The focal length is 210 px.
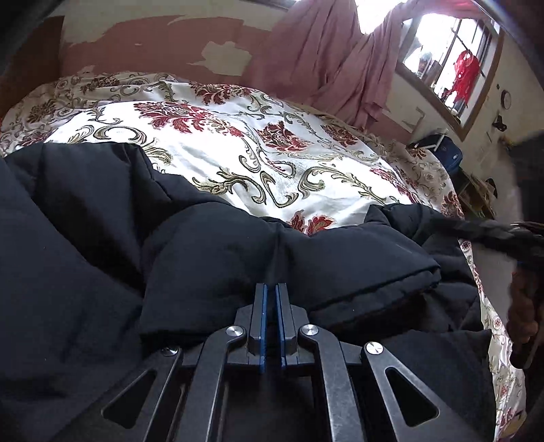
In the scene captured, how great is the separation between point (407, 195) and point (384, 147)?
31.04 inches

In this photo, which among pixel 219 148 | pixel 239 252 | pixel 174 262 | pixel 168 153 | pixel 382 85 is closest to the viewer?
pixel 174 262

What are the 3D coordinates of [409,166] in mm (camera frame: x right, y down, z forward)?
(702, -349, 825)

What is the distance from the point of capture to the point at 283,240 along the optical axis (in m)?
0.15

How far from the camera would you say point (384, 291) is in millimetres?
108

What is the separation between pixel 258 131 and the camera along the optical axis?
0.48m

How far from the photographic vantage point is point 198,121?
0.26 meters

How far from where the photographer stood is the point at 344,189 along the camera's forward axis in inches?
11.84

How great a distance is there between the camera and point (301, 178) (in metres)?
0.33

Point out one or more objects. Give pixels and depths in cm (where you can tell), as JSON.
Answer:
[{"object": "blue bin", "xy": [449, 156]}, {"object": "window", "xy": [449, 68]}, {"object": "black padded jacket", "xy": [204, 238], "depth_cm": 11.7}, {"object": "floral bedspread", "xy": [238, 153], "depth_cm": 26.8}]

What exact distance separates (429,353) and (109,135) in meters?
0.37

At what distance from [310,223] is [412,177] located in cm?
89.9

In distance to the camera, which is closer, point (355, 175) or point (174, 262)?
point (174, 262)

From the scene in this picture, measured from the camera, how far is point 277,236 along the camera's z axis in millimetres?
152

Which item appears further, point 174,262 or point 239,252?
point 239,252

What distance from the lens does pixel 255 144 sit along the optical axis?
333mm

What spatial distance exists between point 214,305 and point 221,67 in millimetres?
976

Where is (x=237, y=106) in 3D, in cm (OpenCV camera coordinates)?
(-9.0, -37.5, 51.6)
